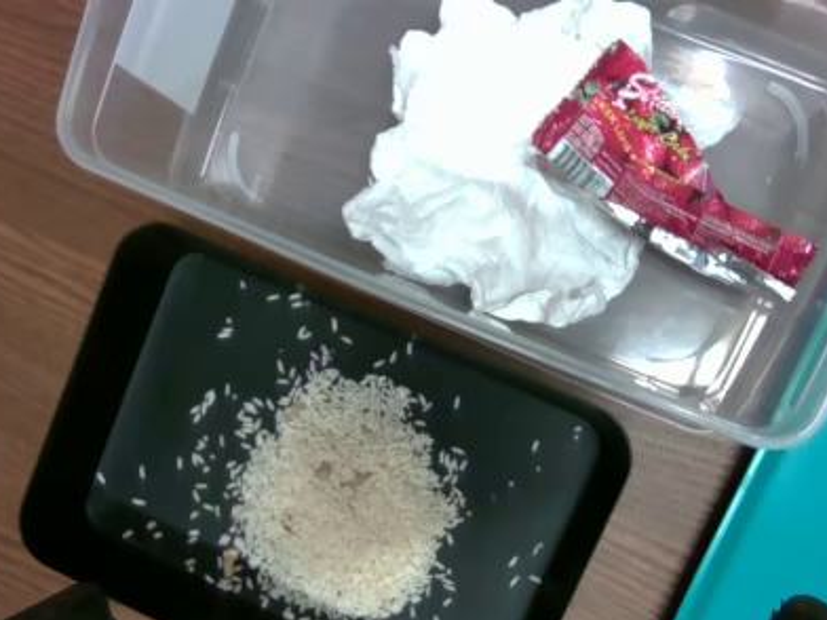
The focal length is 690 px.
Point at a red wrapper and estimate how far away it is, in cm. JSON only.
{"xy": [614, 140], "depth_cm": 31.3}
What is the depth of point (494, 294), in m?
0.330
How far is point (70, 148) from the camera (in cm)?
27.0
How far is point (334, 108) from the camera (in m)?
0.359
